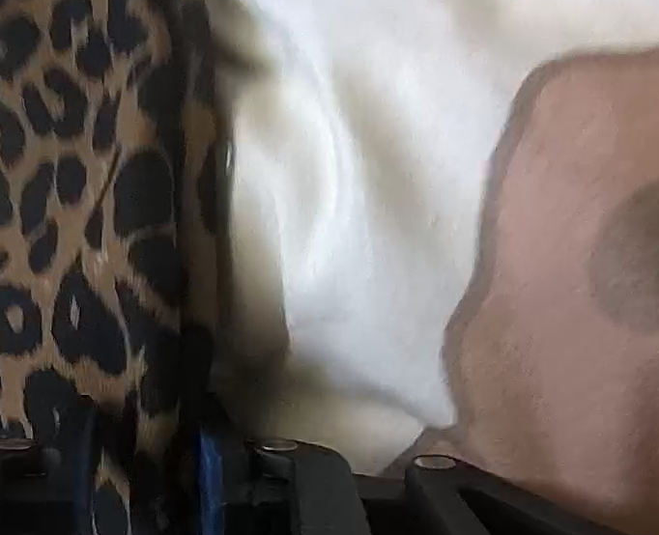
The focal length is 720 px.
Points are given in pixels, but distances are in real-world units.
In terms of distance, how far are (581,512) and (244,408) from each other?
76mm

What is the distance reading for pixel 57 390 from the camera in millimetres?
172

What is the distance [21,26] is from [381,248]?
0.135 metres

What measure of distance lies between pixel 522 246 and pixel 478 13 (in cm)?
3.9

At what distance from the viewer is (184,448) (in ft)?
0.463

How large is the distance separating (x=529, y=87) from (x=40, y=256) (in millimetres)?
138

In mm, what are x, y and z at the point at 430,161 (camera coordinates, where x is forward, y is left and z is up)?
(118, -17, 17)

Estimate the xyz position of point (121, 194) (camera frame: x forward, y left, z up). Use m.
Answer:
(0.146, 0.043, 0.015)

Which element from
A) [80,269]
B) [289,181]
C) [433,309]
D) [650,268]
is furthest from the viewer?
[80,269]

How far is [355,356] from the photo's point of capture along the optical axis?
0.130 metres

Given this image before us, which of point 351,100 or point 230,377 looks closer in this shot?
point 351,100

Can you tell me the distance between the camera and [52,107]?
188 millimetres

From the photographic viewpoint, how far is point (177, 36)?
0.502ft

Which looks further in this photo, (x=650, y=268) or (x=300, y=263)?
(x=300, y=263)

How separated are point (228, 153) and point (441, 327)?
2.54 inches

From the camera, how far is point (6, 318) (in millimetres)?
189

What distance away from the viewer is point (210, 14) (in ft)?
0.520

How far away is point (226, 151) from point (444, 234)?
6.0cm

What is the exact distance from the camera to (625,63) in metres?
0.100

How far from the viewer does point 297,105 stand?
14.1 cm

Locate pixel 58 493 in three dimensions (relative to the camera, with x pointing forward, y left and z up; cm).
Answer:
(8.7, 3.5, -3.1)

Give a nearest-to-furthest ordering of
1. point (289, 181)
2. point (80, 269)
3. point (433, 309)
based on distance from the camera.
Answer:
point (433, 309) < point (289, 181) < point (80, 269)
